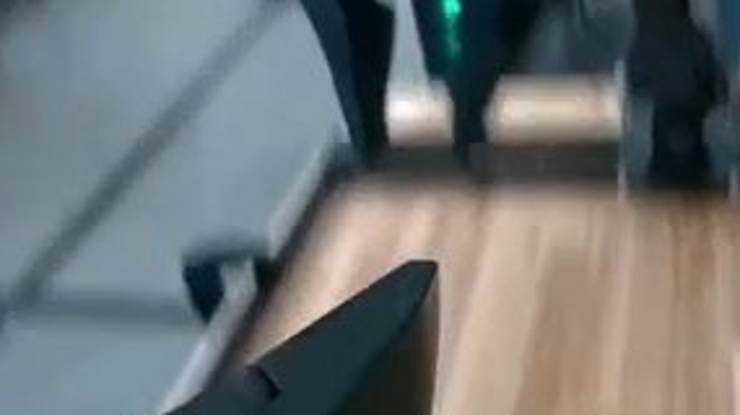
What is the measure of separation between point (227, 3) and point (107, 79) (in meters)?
0.608

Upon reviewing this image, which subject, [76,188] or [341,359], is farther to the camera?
[76,188]

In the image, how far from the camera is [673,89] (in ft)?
2.421

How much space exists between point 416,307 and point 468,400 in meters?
0.587

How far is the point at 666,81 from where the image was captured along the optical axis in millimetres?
735

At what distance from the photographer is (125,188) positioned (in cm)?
269.2

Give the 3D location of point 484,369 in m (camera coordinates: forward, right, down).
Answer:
(0.678, 0.093, 0.130)

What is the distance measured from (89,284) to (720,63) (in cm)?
195.2

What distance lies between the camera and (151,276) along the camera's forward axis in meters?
2.323

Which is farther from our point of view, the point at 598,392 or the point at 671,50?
the point at 671,50

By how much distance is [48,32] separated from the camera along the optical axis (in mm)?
3773

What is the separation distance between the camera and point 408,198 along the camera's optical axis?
880mm

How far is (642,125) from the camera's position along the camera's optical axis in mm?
823

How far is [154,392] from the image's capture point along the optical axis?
198.2 centimetres

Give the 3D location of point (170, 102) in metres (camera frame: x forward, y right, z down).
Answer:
(3.081, -0.668, -0.368)

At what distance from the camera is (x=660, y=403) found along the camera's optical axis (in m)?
0.607

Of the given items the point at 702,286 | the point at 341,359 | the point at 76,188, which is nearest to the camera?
the point at 341,359

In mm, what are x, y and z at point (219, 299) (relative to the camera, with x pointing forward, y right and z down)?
(834, -134, 85)

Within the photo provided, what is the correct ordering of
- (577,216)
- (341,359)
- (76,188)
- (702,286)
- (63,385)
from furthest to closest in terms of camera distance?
(76,188) → (63,385) → (577,216) → (702,286) → (341,359)

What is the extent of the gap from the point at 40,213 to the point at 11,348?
577 millimetres

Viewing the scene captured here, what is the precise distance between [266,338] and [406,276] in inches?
26.74

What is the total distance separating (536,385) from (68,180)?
2400 millimetres
